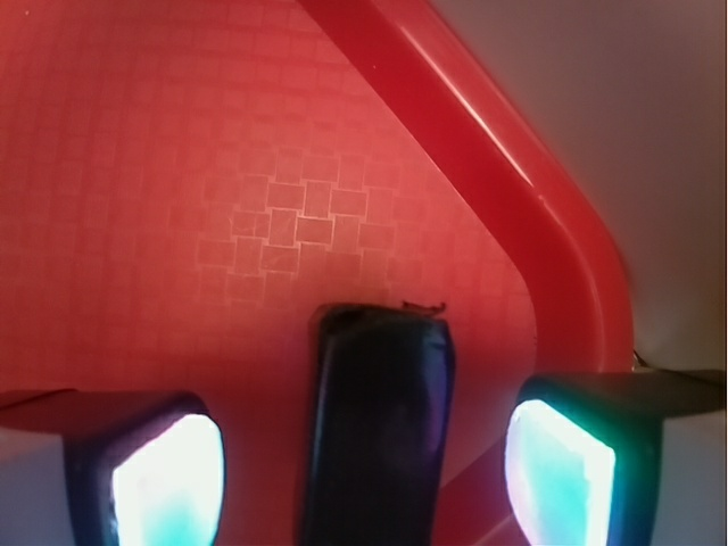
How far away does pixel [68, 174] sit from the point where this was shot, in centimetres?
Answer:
approx. 9.5 cm
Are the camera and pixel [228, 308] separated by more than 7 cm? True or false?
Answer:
true
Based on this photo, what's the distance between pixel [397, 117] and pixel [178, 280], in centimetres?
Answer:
approx. 7.4 cm
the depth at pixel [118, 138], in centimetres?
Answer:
approx. 9.6 cm
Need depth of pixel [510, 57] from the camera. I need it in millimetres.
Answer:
approx. 82 mm
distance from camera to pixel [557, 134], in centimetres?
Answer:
approx. 8.4 cm
